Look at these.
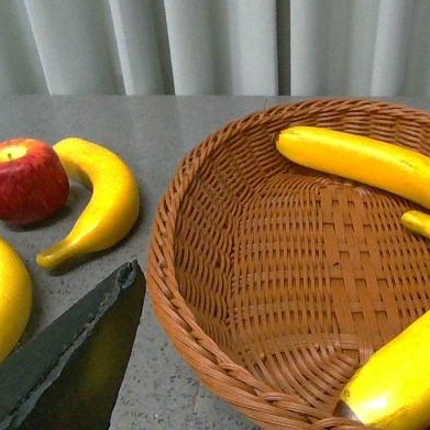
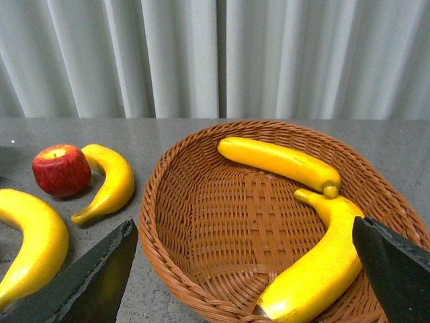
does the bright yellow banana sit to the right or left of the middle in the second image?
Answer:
Left.
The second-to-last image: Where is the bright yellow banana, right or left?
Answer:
Left.
